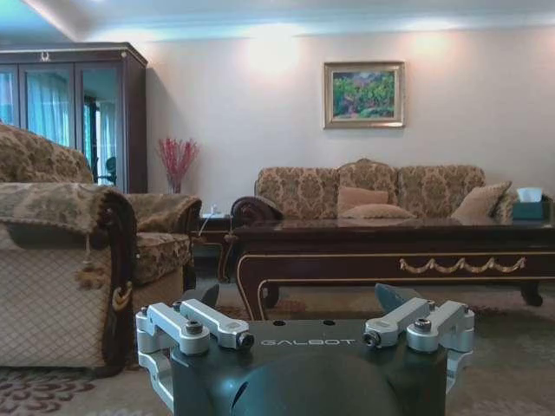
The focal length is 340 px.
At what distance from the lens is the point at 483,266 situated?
1254 mm

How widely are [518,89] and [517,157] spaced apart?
0.661m

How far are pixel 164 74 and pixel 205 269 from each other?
2.020 meters

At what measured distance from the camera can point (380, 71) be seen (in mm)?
3352

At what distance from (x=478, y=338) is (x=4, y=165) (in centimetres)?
215.4

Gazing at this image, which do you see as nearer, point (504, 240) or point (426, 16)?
point (504, 240)

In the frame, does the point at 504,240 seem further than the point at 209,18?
No

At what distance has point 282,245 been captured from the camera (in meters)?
1.269

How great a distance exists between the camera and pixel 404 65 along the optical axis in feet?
10.918

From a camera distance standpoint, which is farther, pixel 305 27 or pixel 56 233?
pixel 305 27

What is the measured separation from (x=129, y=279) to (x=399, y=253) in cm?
100.5

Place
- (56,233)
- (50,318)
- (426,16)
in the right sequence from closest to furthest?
(56,233), (50,318), (426,16)

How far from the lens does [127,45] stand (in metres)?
3.042

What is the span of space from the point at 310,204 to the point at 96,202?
2193mm

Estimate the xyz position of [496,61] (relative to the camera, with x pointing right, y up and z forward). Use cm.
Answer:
(212.8, 147.8, 331.3)

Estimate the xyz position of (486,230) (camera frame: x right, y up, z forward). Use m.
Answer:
(0.749, -0.065, 1.222)

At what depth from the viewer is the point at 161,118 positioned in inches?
136.57

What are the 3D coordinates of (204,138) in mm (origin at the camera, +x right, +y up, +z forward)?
(-755, 755, 3453)

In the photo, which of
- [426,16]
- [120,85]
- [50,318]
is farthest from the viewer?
[426,16]

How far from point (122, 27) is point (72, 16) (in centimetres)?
46.2

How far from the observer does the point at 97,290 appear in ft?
3.788

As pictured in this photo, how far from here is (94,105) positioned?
311.6cm

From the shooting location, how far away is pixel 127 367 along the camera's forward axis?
4.124 feet
